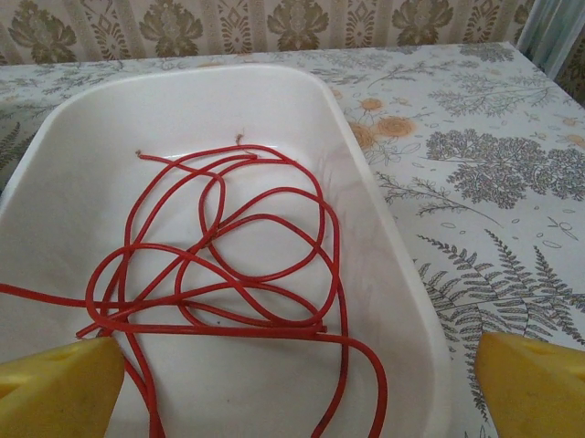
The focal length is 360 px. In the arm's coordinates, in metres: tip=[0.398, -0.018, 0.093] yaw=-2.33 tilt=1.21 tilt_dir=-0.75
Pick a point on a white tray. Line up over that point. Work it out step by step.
White tray: at (78, 180)
Where the gripper would land: (304, 432)
Offset right in the image ≈ -0.134 m
Offset up in the image ≈ 0.129 m
Image right, in the arm's axes = (cos(yaw), sin(yaw)) = (cos(-2.33), sin(-2.33)) = (-0.688, -0.725)
Image up, in the arm's axes = (-sin(yaw), cos(yaw)) = (0.725, -0.688)
Move = offset right × image right + offset up × image up = -0.134 × (-0.688, -0.725) + 0.129 × (0.725, -0.688) = (0.186, 0.008) m
Target = tip + move = (0.398, -0.018) + (0.186, 0.008) = (0.584, -0.010) m
Length of the move = √(0.186² + 0.008²) = 0.186 m
Already lined up (within 0.02 m)? 0.186 ≥ 0.02, so no
